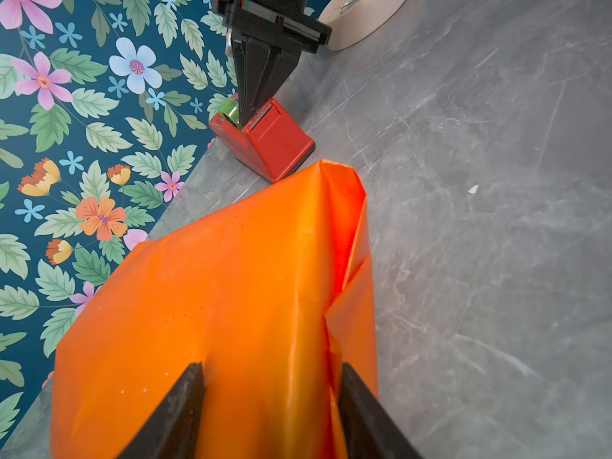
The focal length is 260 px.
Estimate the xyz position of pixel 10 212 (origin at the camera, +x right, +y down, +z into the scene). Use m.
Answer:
(-0.455, -0.026, 0.334)

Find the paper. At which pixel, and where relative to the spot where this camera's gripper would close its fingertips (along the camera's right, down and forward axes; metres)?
[221, 278], offset (-0.026, -0.030, 0.023)

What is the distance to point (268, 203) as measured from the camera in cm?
12.9

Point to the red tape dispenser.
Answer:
(272,139)

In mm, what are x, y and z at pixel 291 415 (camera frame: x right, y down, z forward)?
(-4, 47, 69)

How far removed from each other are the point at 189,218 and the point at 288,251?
1.082 ft

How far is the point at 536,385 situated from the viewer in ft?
0.364

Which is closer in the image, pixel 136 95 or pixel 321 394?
pixel 321 394

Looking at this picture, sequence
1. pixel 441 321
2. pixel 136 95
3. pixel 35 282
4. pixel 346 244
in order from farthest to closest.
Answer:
1. pixel 136 95
2. pixel 35 282
3. pixel 441 321
4. pixel 346 244

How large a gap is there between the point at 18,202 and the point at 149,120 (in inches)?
9.74

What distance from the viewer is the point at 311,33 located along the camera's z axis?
0.766 ft

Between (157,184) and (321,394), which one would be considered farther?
(157,184)

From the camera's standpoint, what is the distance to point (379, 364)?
14.1 cm

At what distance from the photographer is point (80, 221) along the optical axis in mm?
397

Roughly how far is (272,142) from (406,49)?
0.586 ft

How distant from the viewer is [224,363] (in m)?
0.088

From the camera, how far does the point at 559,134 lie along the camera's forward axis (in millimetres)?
160

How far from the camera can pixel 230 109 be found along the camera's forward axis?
0.975 feet

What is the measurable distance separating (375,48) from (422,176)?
232 mm
